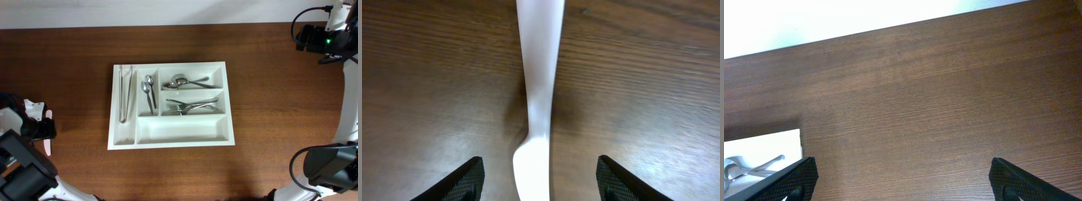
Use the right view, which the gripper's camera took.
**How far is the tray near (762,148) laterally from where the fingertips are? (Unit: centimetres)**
left 30.1 cm

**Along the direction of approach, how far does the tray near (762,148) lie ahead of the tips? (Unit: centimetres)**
roughly 23.5 cm

